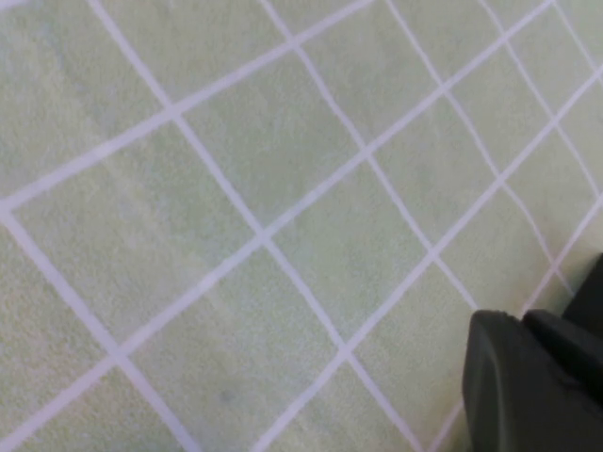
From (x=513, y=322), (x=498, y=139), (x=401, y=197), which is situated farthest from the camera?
(x=498, y=139)

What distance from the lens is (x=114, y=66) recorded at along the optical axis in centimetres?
14.1

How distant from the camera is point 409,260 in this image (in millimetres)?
177

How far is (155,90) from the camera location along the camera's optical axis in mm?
145

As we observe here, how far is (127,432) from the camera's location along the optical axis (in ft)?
0.404

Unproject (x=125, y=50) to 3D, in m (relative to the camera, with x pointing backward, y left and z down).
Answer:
(-0.143, 0.043, -0.046)

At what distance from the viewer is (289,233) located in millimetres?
156

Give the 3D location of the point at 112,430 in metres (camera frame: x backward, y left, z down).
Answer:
(-0.122, 0.039, 0.042)

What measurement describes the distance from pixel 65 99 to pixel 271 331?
0.075m

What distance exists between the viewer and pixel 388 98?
0.187 meters

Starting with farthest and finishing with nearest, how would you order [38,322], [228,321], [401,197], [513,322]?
[401,197] → [228,321] → [38,322] → [513,322]

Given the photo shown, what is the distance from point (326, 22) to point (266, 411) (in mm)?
119

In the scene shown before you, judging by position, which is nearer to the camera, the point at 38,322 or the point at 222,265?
the point at 38,322

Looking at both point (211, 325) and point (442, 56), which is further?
point (442, 56)

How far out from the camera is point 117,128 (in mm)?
138

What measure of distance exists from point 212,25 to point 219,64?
0.038 ft

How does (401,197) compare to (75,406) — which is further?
(401,197)

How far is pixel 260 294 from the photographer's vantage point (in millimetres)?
147

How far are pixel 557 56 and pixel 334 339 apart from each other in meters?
0.169

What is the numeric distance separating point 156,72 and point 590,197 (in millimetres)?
180

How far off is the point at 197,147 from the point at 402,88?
7.9cm

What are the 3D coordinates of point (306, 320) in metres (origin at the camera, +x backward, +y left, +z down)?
(-0.152, -0.002, 0.023)

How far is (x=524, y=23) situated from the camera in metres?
0.236
